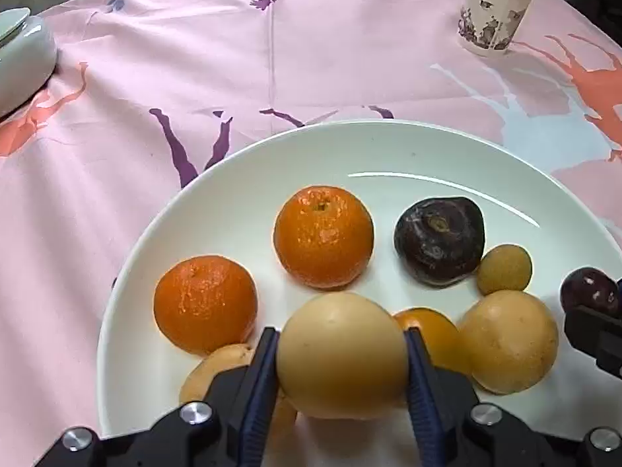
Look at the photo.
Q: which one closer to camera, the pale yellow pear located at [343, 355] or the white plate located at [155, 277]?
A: pale yellow pear
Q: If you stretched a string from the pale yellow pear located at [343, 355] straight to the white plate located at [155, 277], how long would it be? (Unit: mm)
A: 114
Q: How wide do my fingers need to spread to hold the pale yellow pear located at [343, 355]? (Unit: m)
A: 0.034
